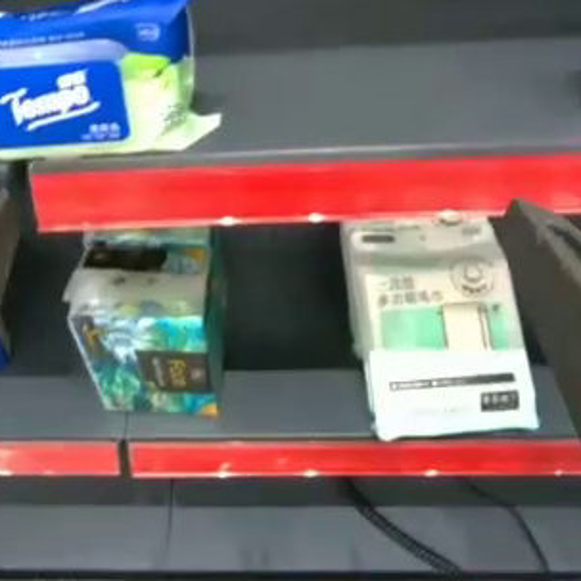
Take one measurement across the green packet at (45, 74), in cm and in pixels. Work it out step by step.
Actual size ≈ 9.5 cm
Opposite edges: (42, 10), (51, 155)
Apparent size = √((51 - 42)² + (155 - 10)²) = 145 px
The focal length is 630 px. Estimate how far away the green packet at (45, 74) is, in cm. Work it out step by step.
Distance = focal length × actual size / apparent size = 630 × 9.5 / 145 = 41.3 cm
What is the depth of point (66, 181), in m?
0.440
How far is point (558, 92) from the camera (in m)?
0.449
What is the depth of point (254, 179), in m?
0.426
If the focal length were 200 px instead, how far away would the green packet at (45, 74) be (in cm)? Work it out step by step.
Distance = focal length × actual size / apparent size = 200 × 9.5 / 145 = 13.1 cm
